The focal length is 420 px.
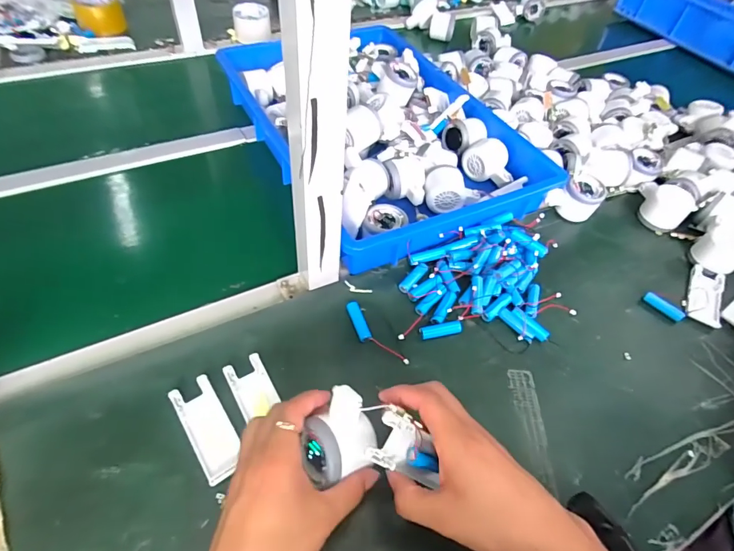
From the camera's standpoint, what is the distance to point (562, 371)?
489 millimetres

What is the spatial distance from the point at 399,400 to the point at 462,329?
0.198m

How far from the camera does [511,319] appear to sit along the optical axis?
520 mm

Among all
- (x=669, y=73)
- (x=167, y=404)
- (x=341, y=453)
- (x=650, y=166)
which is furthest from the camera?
(x=669, y=73)

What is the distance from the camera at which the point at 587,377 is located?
0.489 metres

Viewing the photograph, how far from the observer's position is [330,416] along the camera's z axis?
1.116ft

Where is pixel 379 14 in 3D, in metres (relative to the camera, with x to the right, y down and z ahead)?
(0.035, -0.744, 1.188)

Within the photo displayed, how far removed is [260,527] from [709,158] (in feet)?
2.949

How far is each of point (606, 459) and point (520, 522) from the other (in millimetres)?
210

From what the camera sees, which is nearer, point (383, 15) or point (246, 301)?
point (246, 301)

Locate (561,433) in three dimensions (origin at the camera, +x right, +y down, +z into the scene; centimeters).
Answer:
(20.8, 16.9, 44.4)

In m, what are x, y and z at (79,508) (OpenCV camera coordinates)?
(-0.259, 0.209, 0.374)

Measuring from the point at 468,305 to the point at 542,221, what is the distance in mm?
254

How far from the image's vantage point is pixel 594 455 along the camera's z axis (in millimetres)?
434

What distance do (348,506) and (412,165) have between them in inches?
18.53

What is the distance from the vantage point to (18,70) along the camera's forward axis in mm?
834

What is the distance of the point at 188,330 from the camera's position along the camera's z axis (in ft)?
1.570

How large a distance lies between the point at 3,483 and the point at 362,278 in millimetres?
406

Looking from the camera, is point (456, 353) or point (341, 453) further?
point (456, 353)

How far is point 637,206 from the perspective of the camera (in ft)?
2.313

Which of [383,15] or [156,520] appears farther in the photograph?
[383,15]

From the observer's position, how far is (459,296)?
53.2cm

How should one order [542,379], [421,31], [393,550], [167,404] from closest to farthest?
[393,550]
[167,404]
[542,379]
[421,31]
